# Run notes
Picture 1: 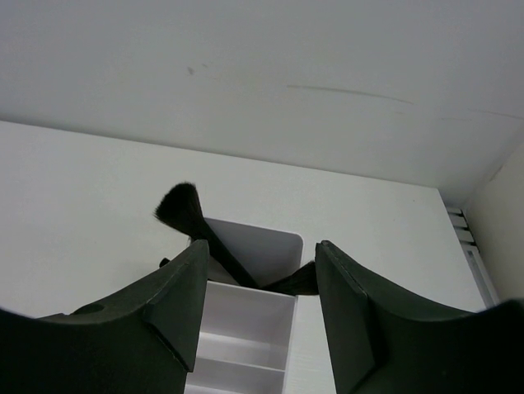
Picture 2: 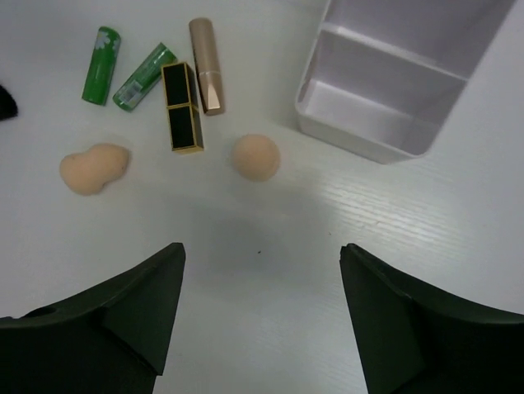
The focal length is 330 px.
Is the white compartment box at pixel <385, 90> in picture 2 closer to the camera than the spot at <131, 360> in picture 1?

no

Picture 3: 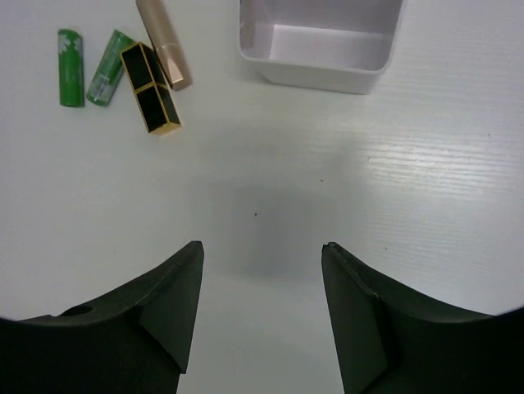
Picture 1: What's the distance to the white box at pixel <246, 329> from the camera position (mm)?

317 millimeters

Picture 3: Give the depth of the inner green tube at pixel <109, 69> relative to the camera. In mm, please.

292 millimeters

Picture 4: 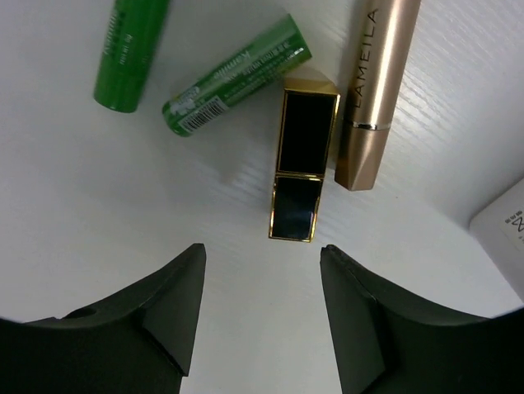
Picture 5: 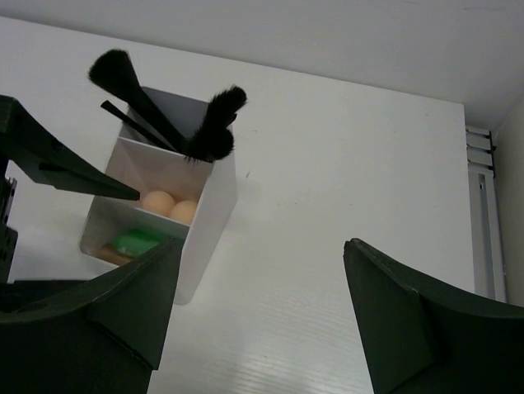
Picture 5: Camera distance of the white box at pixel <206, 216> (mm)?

290 millimeters

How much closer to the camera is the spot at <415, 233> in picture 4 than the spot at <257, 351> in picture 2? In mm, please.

112 millimeters

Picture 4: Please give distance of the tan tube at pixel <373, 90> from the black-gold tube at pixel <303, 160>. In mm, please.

40 millimeters

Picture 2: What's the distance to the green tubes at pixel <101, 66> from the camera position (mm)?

293 millimeters

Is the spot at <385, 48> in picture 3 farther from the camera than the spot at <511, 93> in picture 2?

no

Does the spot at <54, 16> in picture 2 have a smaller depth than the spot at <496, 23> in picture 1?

yes

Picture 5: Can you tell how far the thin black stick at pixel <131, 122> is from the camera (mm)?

293 millimeters

